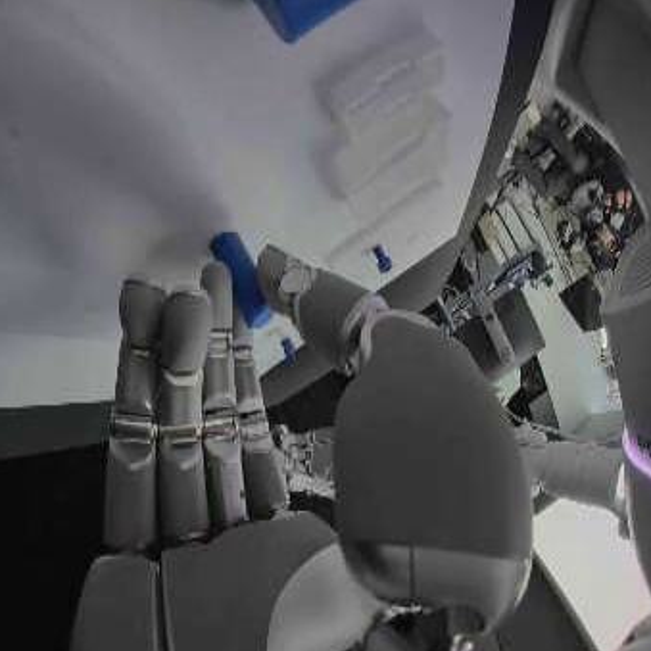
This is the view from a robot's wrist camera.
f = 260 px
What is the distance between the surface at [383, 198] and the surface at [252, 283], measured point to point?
about 4.6 in
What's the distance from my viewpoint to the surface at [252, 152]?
about 4.0 in
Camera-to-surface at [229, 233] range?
about 4.7 in
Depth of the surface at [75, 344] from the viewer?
about 4.4 in
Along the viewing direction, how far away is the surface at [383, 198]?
about 7.1 in
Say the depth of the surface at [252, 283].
about 4.4 in
